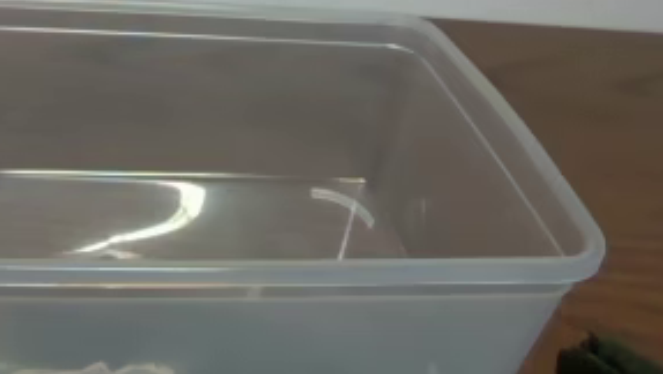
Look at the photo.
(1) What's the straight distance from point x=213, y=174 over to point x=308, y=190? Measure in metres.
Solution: around 0.053 m
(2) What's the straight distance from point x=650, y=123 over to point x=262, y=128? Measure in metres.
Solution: around 0.294 m
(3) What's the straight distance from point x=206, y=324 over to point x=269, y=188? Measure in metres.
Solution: around 0.187 m
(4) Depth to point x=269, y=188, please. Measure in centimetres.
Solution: around 41.7 cm
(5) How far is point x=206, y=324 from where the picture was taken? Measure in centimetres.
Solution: around 23.6 cm
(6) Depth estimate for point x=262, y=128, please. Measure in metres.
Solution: around 0.403 m
